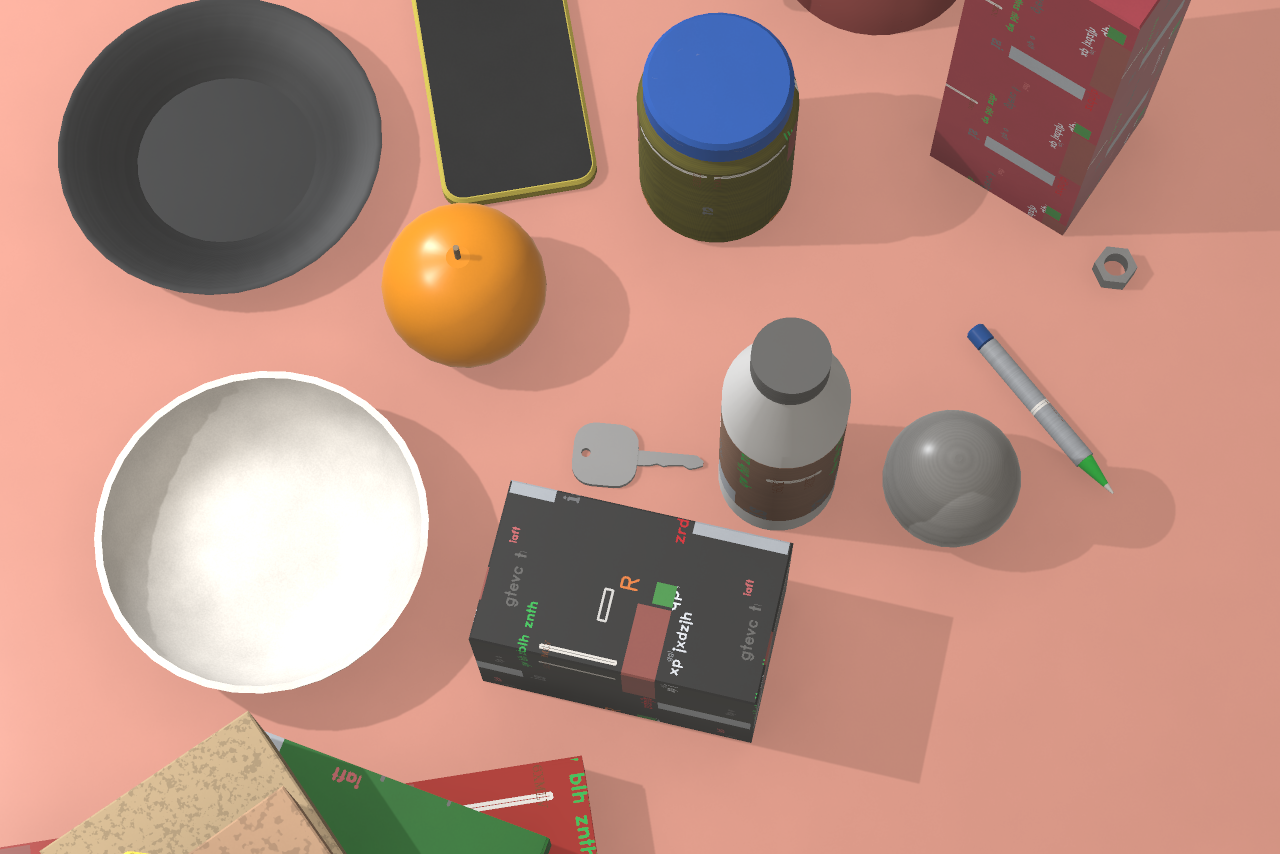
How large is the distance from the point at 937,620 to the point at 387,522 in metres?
0.233

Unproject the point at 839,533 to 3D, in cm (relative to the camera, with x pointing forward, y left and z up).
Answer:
(106.0, -8.4, -4.5)

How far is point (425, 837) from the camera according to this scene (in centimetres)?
97.3

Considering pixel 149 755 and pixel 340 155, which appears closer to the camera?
pixel 149 755

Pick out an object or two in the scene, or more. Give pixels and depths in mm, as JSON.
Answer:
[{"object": "key", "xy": [617, 456], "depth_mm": 1068}, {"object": "pen", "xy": [1036, 403], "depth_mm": 1067}]

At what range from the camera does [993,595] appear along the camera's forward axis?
1.050 meters

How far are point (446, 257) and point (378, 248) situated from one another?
80 millimetres

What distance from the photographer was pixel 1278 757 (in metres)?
1.027

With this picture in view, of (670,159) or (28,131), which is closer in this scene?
(670,159)

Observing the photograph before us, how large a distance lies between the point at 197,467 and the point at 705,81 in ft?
0.881

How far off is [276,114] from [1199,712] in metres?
0.476

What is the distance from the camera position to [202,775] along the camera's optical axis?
92.9cm

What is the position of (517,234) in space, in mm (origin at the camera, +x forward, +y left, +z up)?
(1047, 51, 80)

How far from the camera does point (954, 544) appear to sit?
102.8 cm

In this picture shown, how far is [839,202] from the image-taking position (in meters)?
1.107

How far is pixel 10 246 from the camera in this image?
110.6cm

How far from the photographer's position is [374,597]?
3.418 feet
